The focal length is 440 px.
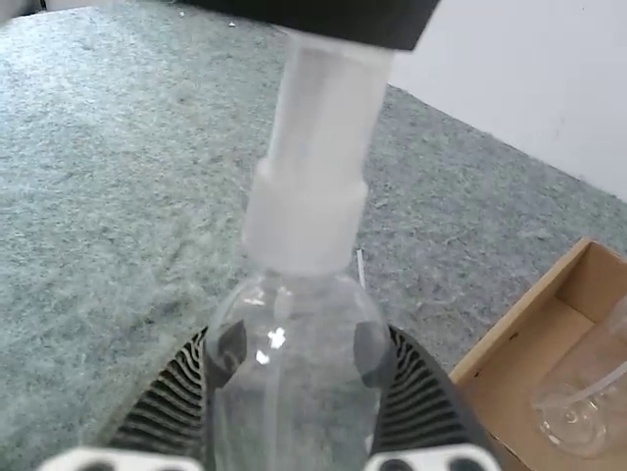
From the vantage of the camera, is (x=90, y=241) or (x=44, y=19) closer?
(x=90, y=241)

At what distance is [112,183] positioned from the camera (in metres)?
0.33

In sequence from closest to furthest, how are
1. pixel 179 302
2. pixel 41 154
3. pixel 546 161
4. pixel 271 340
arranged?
pixel 271 340
pixel 179 302
pixel 41 154
pixel 546 161

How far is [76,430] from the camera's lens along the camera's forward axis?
0.20 metres

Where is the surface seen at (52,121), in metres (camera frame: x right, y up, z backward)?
(-0.232, 0.099, -0.381)

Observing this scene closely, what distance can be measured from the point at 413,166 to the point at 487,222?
0.09 metres

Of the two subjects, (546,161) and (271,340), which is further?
(546,161)

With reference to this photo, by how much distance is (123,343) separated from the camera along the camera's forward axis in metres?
0.24

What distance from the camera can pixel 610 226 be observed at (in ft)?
1.25

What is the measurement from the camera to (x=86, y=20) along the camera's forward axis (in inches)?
21.73

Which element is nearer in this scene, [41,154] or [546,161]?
[41,154]

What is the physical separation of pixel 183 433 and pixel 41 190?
0.990 ft

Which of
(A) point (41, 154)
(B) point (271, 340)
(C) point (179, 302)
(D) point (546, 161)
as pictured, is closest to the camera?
(B) point (271, 340)

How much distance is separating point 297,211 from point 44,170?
1.062 feet

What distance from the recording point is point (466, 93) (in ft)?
1.53

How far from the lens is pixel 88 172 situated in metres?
0.34

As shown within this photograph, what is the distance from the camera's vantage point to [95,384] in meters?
0.22

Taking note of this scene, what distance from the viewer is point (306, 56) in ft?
0.24

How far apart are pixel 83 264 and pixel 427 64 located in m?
0.39

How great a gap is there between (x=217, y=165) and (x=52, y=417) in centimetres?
21.7

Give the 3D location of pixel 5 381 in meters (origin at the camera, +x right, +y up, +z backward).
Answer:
(-0.156, -0.071, -0.216)

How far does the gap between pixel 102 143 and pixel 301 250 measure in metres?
0.34

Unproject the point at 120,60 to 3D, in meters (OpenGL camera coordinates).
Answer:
(-0.219, 0.191, -0.481)
